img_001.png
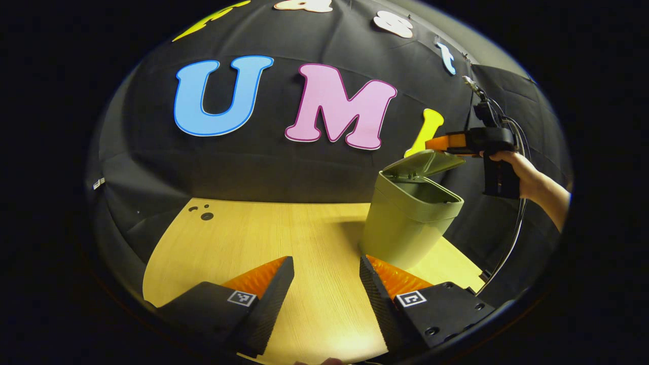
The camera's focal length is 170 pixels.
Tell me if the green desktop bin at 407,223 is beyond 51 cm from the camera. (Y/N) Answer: N
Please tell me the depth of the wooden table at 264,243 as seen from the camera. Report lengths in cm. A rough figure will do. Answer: 46 cm
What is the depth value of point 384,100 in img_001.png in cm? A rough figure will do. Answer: 48 cm
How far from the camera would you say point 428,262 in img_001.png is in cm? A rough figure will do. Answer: 44 cm
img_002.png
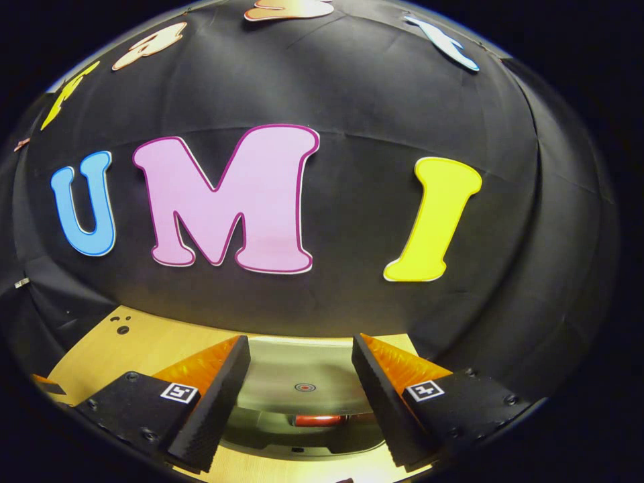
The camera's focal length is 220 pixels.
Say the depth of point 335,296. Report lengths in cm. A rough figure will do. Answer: 45 cm
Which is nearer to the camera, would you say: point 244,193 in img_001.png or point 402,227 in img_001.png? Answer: Point 402,227 in img_001.png
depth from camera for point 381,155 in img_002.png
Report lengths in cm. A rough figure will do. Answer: 32 cm
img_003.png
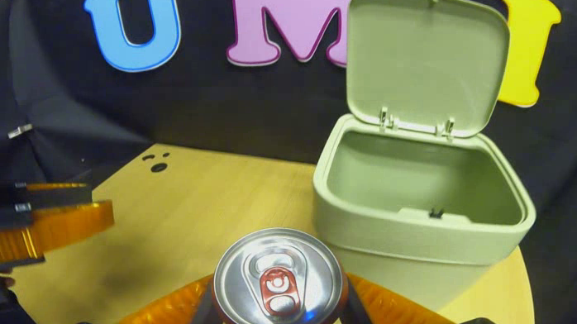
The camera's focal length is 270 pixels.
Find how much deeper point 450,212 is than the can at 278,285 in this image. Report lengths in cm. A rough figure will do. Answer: 23 cm
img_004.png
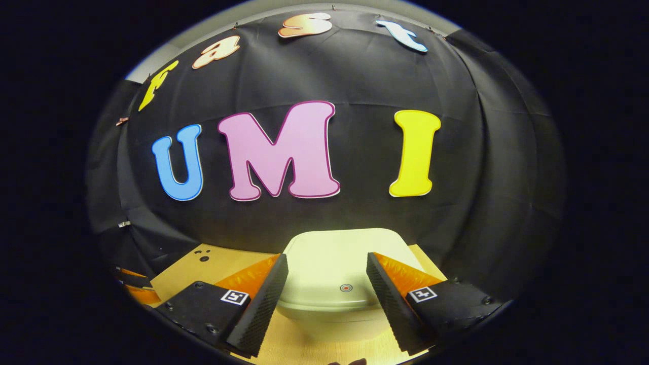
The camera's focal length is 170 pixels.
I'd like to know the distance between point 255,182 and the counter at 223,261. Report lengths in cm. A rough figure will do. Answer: 46 cm
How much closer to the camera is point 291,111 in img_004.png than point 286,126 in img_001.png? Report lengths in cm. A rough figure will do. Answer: 8 cm
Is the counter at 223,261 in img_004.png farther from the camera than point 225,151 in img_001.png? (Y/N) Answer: Y
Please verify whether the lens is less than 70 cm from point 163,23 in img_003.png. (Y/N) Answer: Y
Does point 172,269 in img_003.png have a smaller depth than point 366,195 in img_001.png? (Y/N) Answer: Y
